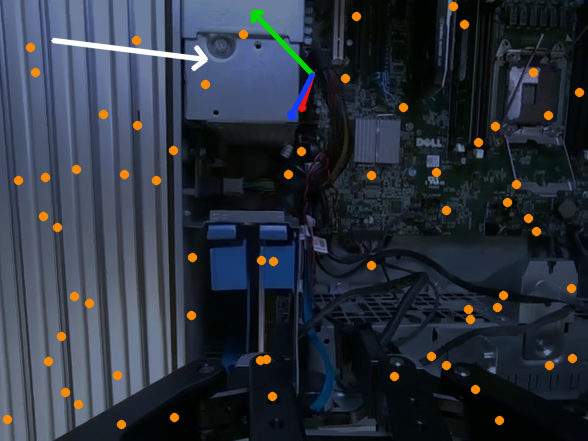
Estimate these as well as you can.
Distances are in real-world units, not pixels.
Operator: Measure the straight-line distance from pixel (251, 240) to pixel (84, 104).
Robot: 24.6 cm.
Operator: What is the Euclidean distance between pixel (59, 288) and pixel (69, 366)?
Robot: 8.1 cm.
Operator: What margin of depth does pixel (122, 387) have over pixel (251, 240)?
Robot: 14.7 cm.
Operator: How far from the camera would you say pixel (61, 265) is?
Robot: 35.6 cm.
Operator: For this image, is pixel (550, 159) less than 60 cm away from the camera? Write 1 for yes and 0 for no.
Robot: 1
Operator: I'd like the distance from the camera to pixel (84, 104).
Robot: 34.5 cm.
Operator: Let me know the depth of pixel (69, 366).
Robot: 36.6 cm.
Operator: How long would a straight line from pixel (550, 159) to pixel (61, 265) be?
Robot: 50.7 cm.
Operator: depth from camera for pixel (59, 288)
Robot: 35.8 cm.
